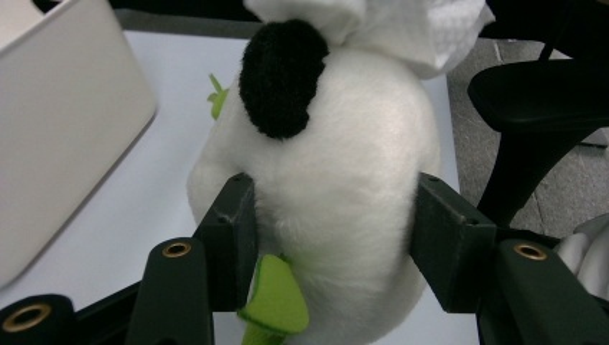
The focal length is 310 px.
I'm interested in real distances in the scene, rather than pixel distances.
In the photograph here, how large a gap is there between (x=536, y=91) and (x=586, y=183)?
103.6 cm

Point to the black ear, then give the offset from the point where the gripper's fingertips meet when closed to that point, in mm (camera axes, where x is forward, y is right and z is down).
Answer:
[283, 76], offset (-30, -15, -33)

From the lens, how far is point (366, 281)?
3.48 inches

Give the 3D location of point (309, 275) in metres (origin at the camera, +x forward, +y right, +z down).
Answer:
(0.091, 0.001, 0.030)

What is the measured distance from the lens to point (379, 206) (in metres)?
0.09

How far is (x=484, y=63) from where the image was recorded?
141.2 centimetres

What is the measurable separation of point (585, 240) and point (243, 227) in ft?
1.38

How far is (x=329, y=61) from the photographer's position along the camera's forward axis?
110 millimetres

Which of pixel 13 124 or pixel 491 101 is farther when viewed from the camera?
pixel 491 101

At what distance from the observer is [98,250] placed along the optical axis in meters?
0.28

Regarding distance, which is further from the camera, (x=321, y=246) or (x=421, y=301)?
(x=421, y=301)

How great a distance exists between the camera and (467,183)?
1081mm

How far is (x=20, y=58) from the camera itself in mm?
211

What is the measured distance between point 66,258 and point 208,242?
28.1 cm

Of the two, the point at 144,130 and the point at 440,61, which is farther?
the point at 144,130

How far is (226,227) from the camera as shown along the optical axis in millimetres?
71

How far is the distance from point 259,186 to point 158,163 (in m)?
0.27

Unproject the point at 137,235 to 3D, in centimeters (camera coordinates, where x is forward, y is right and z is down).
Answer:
(28.3, -15.3, 5.7)
